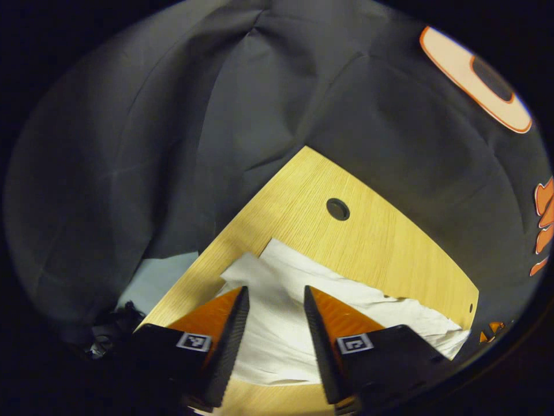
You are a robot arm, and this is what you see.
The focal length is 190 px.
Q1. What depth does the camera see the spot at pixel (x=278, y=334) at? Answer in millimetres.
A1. Estimated at 190 millimetres.

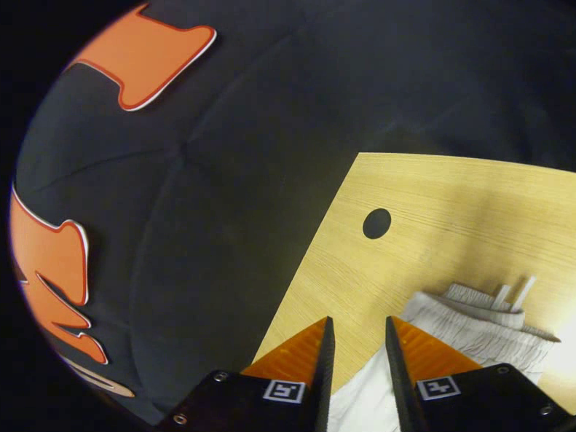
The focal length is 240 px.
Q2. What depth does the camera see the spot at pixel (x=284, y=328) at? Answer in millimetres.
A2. Estimated at 418 millimetres.

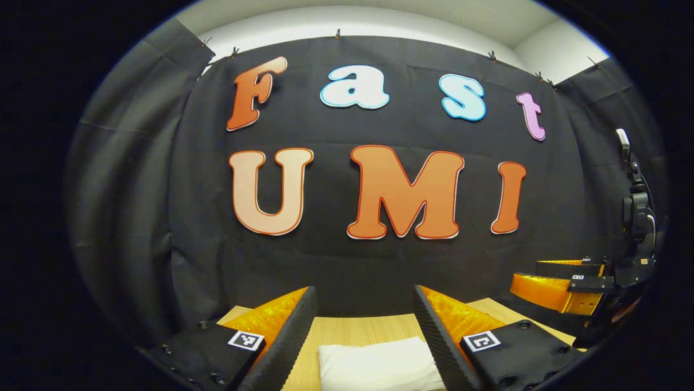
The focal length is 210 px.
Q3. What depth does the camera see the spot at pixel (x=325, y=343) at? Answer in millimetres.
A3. Estimated at 491 millimetres.

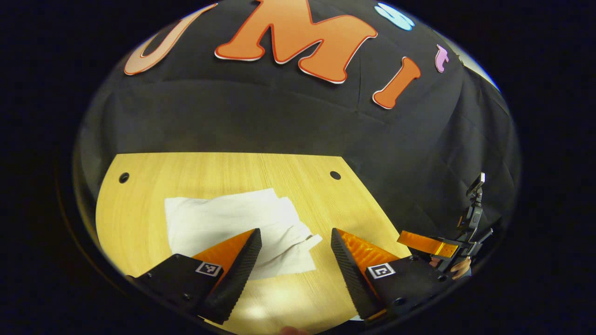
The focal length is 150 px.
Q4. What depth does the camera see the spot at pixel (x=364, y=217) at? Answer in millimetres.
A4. Estimated at 514 millimetres.

